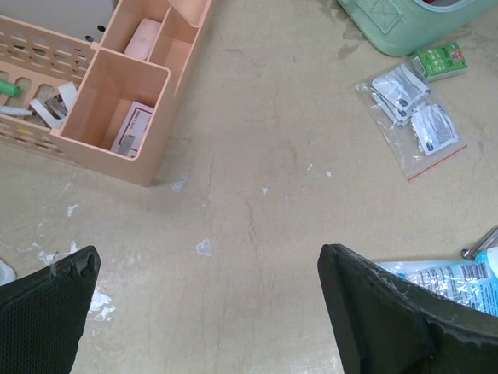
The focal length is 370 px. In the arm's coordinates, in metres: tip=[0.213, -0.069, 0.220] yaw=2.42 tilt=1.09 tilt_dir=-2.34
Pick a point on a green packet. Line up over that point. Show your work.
Green packet: pixel (438, 63)
Going straight down, the gripper lands at: (204, 273)
Offset right in the picture ~ 0.258 m
Offset up in the picture ~ 0.232 m
Picture right, in the arm's axes = (cos(yaw), sin(yaw)) = (cos(2.42), sin(2.42)) = (-0.751, 0.661)
Picture up, in the arm's axes = (-sin(yaw), cos(yaw)) = (-0.661, -0.751)
Move = offset right * picture right + offset up * picture up = 0.258 * (-0.751, 0.661) + 0.232 * (-0.661, -0.751) = (-0.347, -0.004) m
Goal = tip + move = (0.213, -0.069) + (-0.347, -0.004) = (-0.134, -0.073) m
Length of the move = sqrt((-0.347)**2 + (-0.004)**2) = 0.347 m
Lined up to begin with (within 0.02 m)? 0.347 >= 0.02, so no
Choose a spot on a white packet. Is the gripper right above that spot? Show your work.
White packet: pixel (481, 283)
Going straight down, the gripper lands at: (204, 273)
Offset right in the picture ~ 0.271 m
Offset up in the picture ~ -0.008 m
Picture right, in the arm's axes = (cos(yaw), sin(yaw)) = (cos(2.42), sin(2.42)) = (-0.751, 0.661)
Picture up, in the arm's axes = (-sin(yaw), cos(yaw)) = (-0.661, -0.751)
Move = offset right * picture right + offset up * picture up = 0.271 * (-0.751, 0.661) + (-0.008) * (-0.661, -0.751) = (-0.198, 0.185) m
Goal = tip + move = (0.213, -0.069) + (-0.198, 0.185) = (0.015, 0.116) m
Length of the move = sqrt((-0.198)**2 + 0.185**2) = 0.271 m
Lined up (within 0.02 m)? 0.271 >= 0.02, so no
